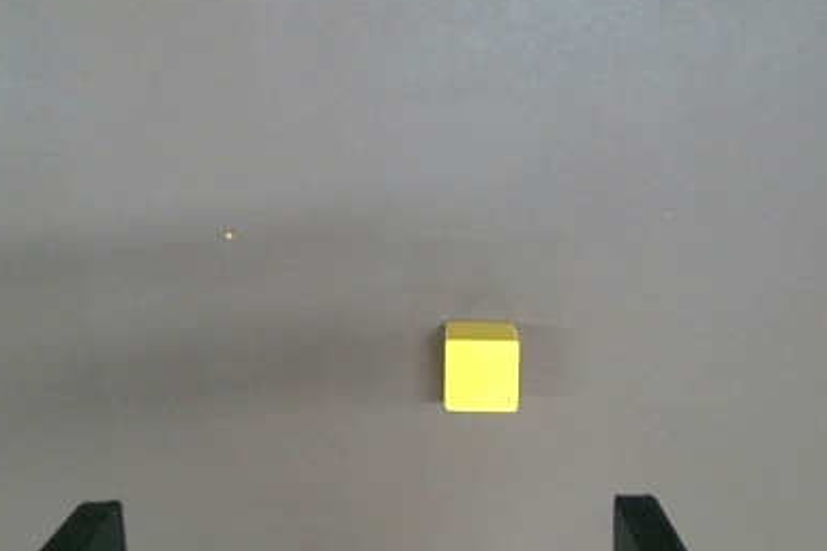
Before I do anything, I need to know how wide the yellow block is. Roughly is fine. ~50 millimeters.
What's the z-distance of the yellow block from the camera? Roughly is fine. ~553 millimeters.
